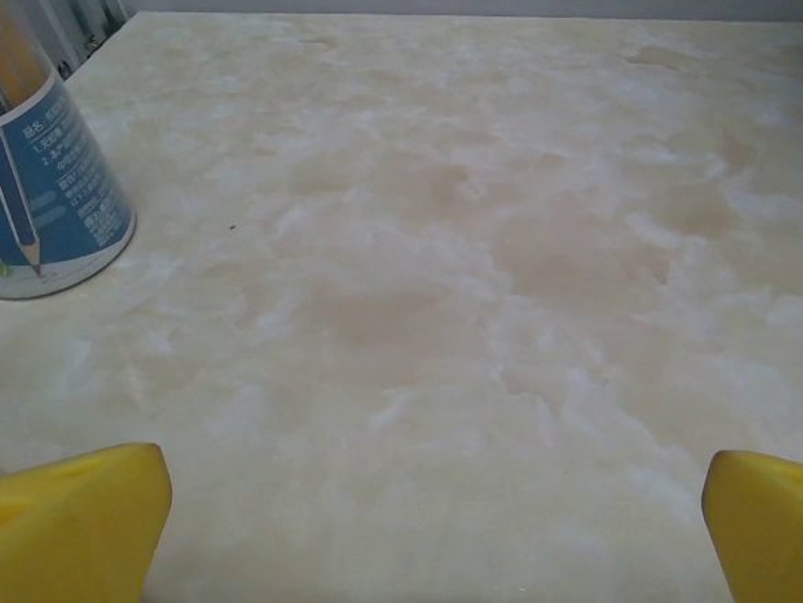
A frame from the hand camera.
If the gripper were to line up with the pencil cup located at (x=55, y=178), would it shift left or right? It's left for the pencil cup located at (x=55, y=178).
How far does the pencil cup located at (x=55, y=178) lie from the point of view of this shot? Roughly 192 mm.
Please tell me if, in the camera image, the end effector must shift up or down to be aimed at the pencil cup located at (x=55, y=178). Go up.
